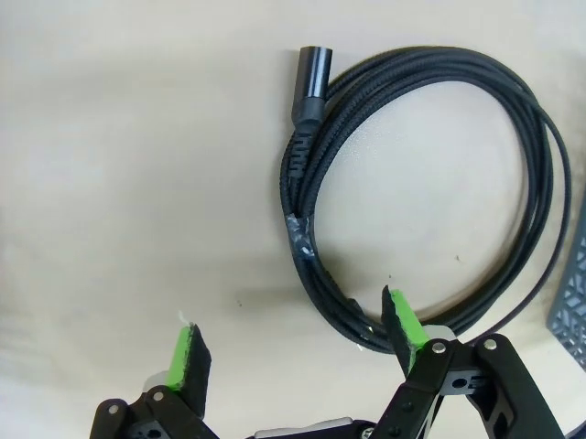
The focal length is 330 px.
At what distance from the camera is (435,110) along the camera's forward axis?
0.15 meters

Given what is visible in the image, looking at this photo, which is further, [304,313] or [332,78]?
[304,313]

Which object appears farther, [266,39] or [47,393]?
[47,393]

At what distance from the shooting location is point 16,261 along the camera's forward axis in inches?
5.78

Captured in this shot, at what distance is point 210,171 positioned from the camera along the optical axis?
0.476 ft

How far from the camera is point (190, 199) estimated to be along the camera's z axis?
149mm

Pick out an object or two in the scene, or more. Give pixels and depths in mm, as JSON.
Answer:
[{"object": "black plug", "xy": [311, 77], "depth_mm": 126}, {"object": "coil", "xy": [302, 196], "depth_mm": 145}]

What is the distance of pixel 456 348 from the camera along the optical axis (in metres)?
0.10

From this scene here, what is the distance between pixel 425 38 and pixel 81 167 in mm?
175

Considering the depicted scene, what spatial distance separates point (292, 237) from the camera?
0.15 meters

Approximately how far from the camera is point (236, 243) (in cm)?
15.9

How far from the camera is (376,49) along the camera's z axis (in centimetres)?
13.3

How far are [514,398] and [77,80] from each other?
8.02 inches

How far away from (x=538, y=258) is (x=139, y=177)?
0.26 meters

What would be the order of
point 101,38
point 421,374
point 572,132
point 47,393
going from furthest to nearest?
point 47,393, point 572,132, point 101,38, point 421,374

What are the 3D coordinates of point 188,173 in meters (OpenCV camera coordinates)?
(-0.048, -0.023, 0.144)

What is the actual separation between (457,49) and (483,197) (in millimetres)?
83

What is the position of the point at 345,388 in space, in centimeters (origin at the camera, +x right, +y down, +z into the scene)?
(3.6, 11.3, 20.9)
